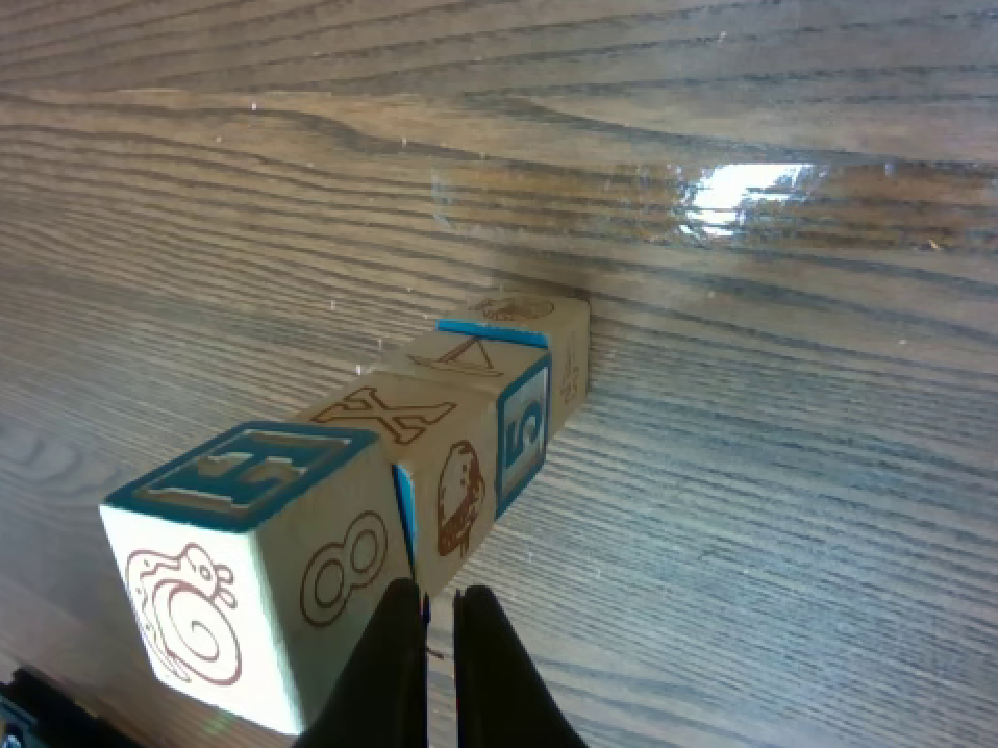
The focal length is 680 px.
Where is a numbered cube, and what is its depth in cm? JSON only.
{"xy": [253, 530], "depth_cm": 7.8}
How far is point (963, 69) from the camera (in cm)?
12.5
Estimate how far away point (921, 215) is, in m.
0.136
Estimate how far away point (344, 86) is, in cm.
18.9
